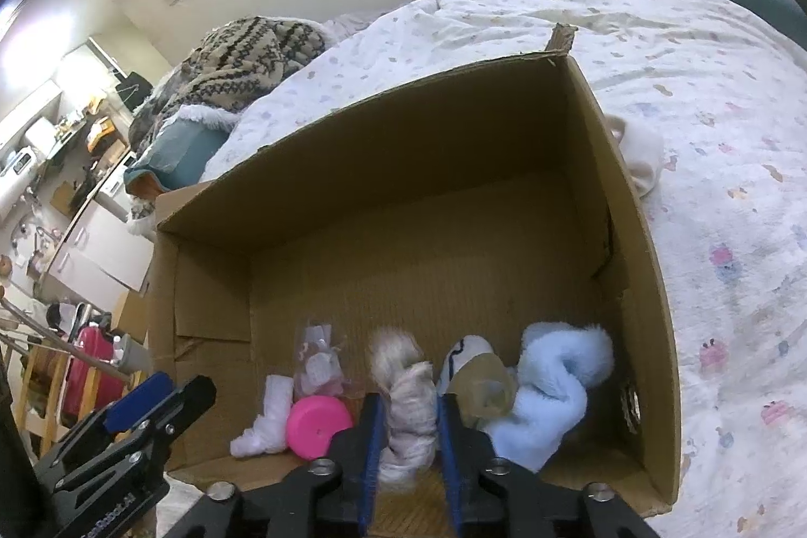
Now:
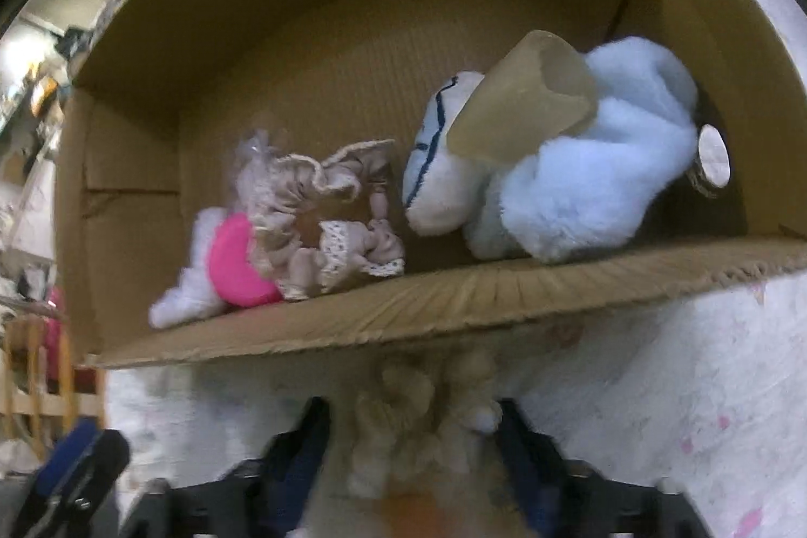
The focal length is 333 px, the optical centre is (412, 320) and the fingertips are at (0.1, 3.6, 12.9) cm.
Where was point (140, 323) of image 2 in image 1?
[219, 449]
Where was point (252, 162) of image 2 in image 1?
[320, 354]
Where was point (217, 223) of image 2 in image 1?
[287, 390]
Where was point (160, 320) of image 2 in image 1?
[236, 451]
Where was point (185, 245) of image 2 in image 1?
[255, 388]
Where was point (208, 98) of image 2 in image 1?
[278, 264]
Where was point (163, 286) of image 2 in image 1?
[242, 427]
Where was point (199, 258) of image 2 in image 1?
[271, 412]
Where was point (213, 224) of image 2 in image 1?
[283, 389]
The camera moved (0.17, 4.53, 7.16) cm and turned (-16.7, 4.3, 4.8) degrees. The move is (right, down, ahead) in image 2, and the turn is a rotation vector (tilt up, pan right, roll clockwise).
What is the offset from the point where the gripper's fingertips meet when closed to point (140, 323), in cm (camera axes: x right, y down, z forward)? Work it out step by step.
In image 1: (219, 449)
Lens distortion: too large to triangulate
Depth ≈ 14.7 cm
Right of the camera ≈ -16.0 cm
Down from the camera ≈ 0.2 cm
Offset = (right, down, depth) - fingertips = (-16.0, 0.2, 14.7) - (0.1, 3.6, 12.9) = (-16.1, -3.4, 1.8) cm
Between the fingers? no
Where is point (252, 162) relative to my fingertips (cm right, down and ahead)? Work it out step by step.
In image 1: (320, 354)
Lens distortion: too large to triangulate
Depth ≈ 14.4 cm
Right of the camera ≈ -8.3 cm
Down from the camera ≈ -8.2 cm
Offset = (right, down, depth) - fingertips = (-8.3, -8.2, 14.4) - (0.1, 3.6, 12.9) = (-8.4, -11.8, 1.5) cm
Between the fingers? no
